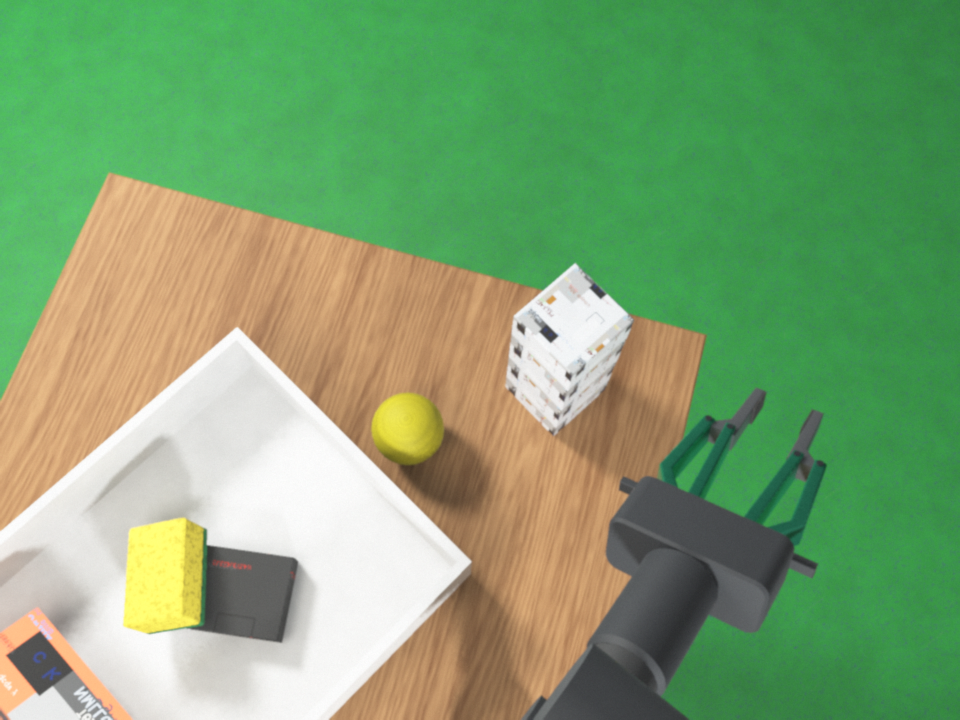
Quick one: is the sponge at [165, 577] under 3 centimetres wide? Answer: Nope.
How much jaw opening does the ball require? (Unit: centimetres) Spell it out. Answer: Six centimetres.
